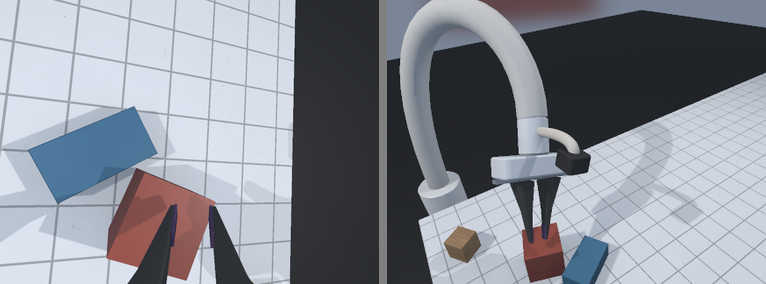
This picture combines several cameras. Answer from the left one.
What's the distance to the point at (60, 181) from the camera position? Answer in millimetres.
158 mm.
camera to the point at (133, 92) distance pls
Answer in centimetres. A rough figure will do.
21 cm.
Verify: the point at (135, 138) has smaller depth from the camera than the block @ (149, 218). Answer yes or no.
No.
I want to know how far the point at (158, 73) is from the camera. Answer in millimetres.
217 mm.
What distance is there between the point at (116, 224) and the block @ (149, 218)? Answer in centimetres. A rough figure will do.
3 cm.
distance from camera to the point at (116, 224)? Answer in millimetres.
163 mm.
